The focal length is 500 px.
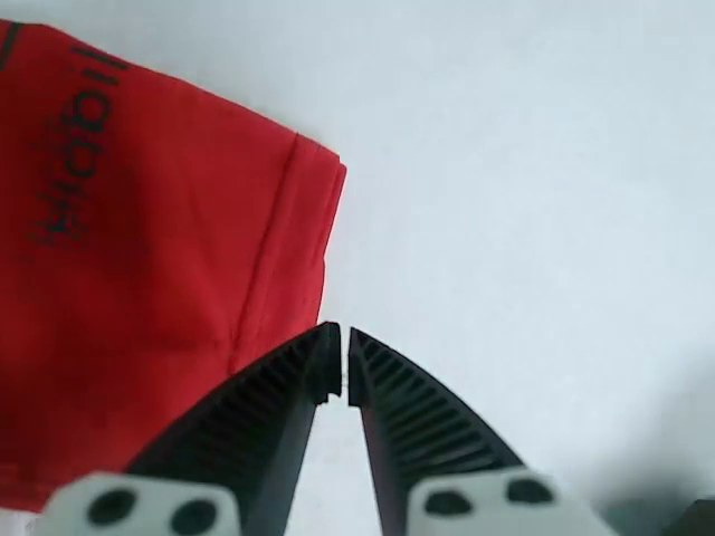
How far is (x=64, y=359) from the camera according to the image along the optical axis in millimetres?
168

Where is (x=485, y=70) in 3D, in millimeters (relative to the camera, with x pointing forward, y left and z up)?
(217, -50, 85)

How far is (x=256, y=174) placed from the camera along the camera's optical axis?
0.601 ft

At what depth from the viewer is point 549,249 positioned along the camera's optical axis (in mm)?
218

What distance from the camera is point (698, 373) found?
230 millimetres

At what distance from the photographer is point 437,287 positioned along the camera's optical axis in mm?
207

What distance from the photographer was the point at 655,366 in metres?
0.226

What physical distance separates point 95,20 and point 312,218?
108 millimetres

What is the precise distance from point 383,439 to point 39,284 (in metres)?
0.137

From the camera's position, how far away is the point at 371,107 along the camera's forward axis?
0.674ft

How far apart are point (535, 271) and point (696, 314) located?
0.270 ft

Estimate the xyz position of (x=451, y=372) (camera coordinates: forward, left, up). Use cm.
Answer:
(20.7, -3.4, -4.3)

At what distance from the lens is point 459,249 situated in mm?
210

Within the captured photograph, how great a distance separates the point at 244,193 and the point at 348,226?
43 millimetres

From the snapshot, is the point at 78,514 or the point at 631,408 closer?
the point at 78,514

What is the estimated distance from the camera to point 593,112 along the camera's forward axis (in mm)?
227

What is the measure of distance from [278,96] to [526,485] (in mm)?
168

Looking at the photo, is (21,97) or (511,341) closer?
(21,97)

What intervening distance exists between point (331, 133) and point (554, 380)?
0.140 meters

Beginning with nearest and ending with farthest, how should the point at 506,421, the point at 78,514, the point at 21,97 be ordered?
the point at 78,514
the point at 21,97
the point at 506,421

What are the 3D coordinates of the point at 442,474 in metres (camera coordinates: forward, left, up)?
(0.082, -0.012, -0.033)

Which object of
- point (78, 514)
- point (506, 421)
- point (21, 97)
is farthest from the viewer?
point (506, 421)

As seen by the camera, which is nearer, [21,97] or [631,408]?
[21,97]
